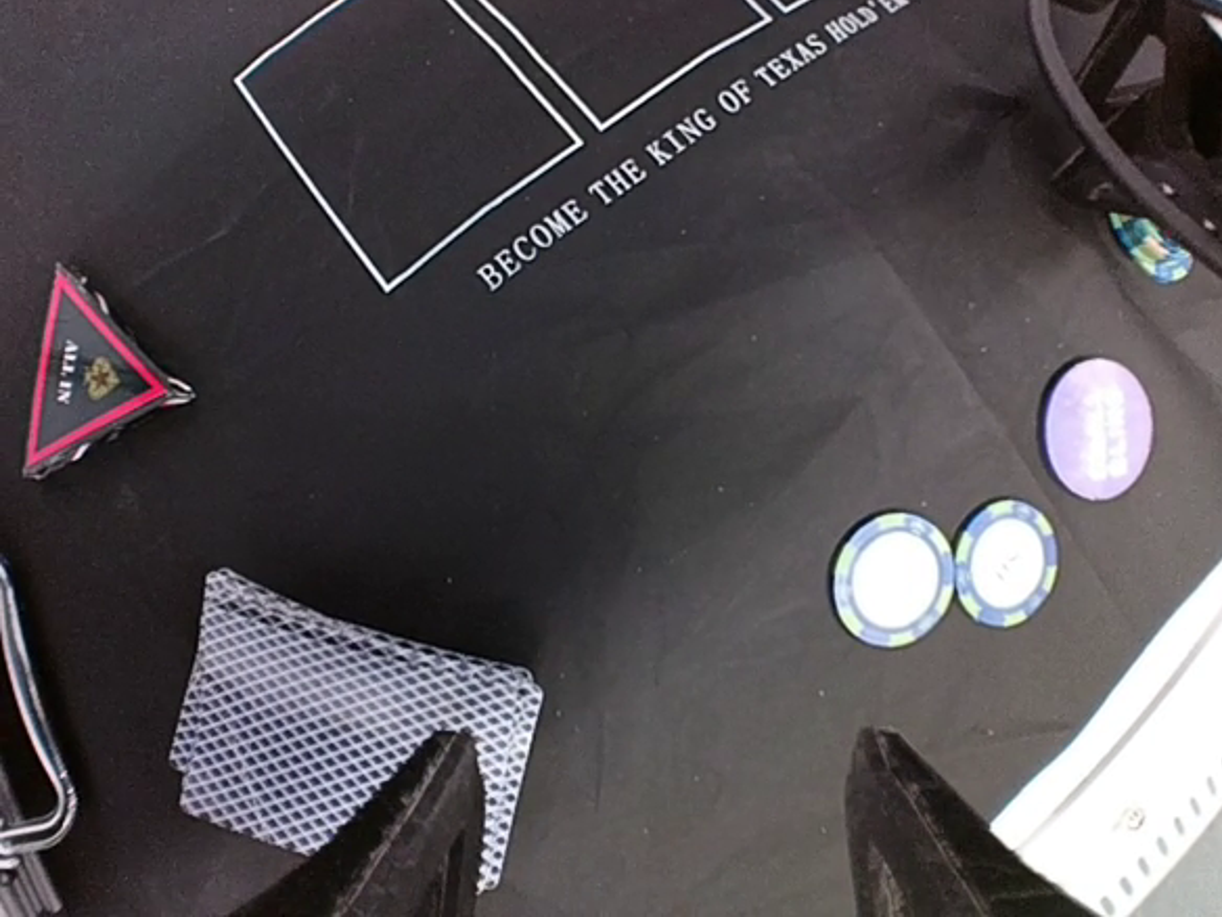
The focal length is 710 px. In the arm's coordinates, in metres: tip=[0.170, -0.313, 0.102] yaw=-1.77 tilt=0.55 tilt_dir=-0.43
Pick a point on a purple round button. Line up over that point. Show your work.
Purple round button: pixel (1099, 413)
Where the gripper would land: (617, 629)
Offset right in the image ≈ 0.158 m
Offset up in the image ≈ 0.060 m
Image right, in the arm's axes = (cos(yaw), sin(yaw)) = (cos(-1.77), sin(-1.77)) = (-0.198, -0.980)
Image up, in the arm's axes = (-sin(yaw), cos(yaw)) = (0.980, -0.198)
Move = offset right × image right + offset up × image up = 0.158 × (-0.198, -0.980) + 0.060 × (0.980, -0.198) = (0.028, -0.167) m
New position = tip + move = (0.170, -0.313) + (0.028, -0.167) = (0.198, -0.480) m
Distance to move = √(0.028² + (-0.167)²) = 0.169 m
Lined up to begin with (within 0.02 m)? 0.169 ≥ 0.02, so no
